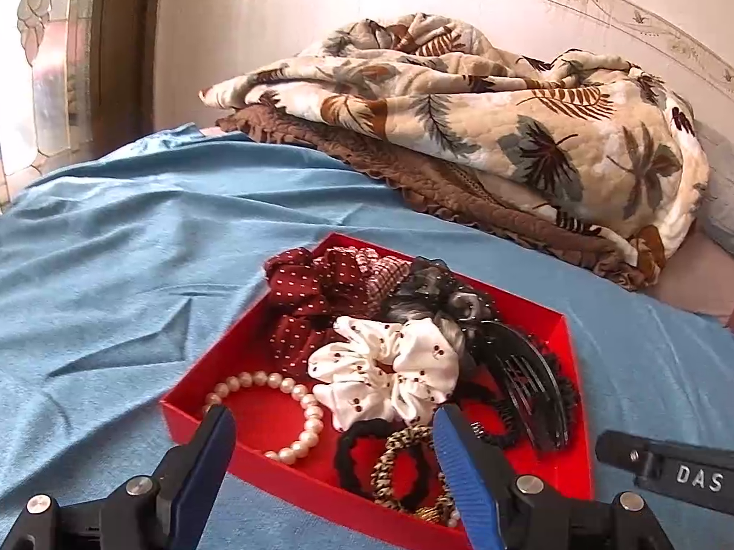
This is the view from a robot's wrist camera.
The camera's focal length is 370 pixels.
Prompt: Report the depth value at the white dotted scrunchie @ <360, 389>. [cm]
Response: about 20.6 cm

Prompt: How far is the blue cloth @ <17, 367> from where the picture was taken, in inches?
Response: about 7.5 in

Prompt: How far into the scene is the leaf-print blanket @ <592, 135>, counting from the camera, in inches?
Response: about 15.7 in

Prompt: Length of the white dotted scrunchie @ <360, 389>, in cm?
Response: about 8.7 cm

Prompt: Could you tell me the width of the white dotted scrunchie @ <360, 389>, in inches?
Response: about 2.4 in

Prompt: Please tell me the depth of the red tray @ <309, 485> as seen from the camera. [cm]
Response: about 15.4 cm

